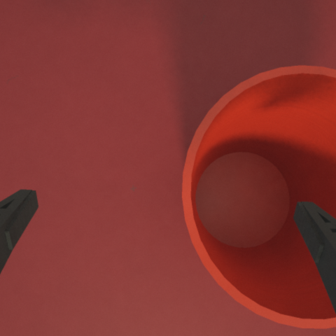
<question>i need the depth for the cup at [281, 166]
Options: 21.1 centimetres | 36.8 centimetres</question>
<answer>21.1 centimetres</answer>
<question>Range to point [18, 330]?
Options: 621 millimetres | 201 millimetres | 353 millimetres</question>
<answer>201 millimetres</answer>
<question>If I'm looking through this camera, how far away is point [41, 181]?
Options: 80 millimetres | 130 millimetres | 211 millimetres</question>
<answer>211 millimetres</answer>
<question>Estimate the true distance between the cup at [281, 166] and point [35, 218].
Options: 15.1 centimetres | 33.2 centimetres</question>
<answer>15.1 centimetres</answer>
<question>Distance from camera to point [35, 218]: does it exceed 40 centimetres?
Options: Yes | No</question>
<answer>No</answer>
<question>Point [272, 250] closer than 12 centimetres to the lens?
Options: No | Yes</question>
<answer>No</answer>
